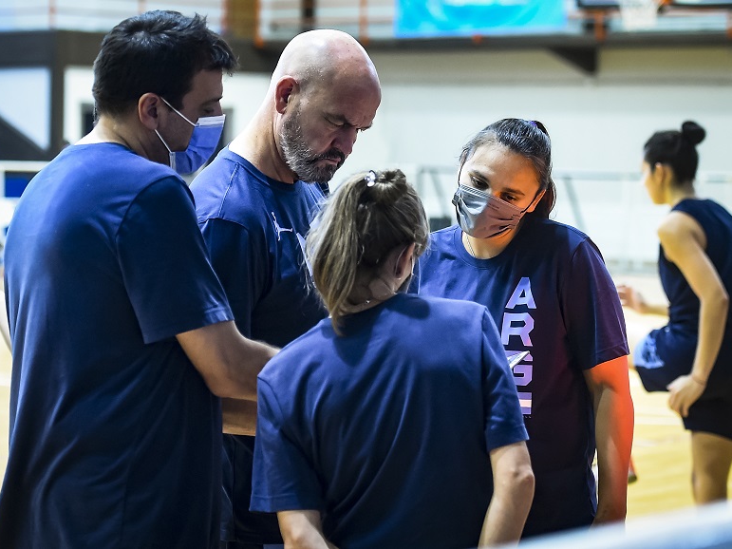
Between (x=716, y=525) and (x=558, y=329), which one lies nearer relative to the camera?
(x=716, y=525)

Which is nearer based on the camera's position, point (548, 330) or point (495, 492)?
point (495, 492)

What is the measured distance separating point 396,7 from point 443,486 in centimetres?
2744

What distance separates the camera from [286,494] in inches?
128

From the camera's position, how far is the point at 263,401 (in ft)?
10.8

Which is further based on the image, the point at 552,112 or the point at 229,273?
the point at 552,112

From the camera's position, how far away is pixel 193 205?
11.5 feet

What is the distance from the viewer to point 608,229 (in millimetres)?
26495

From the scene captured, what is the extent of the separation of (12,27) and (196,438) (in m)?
26.1

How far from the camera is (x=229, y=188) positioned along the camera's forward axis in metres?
4.22

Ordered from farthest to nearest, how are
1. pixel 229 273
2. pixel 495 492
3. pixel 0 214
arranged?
pixel 0 214 → pixel 229 273 → pixel 495 492

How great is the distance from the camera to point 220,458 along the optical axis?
148 inches

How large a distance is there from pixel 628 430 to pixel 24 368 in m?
1.30

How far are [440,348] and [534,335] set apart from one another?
3.26 ft

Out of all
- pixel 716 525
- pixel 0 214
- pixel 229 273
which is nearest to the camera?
pixel 716 525

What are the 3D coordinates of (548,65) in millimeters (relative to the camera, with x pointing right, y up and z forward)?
(2511, 2884, 28449)

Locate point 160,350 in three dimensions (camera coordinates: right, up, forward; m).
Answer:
(-0.35, -0.13, 3.49)

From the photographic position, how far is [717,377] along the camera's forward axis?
726 cm

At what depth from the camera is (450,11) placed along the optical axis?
27123mm

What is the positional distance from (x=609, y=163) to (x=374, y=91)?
2348cm

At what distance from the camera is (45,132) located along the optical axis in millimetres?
27835

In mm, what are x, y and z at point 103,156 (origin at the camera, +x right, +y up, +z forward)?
(-442, 199, 3485)

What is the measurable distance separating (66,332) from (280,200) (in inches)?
40.7
